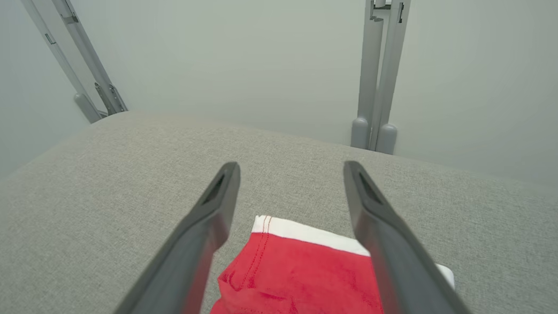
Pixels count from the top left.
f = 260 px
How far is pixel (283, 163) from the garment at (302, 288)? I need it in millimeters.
196 millimetres.
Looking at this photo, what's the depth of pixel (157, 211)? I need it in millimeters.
322 millimetres.
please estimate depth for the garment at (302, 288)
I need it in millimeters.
192 millimetres.
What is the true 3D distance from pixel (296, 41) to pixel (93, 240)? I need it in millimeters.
544 millimetres.
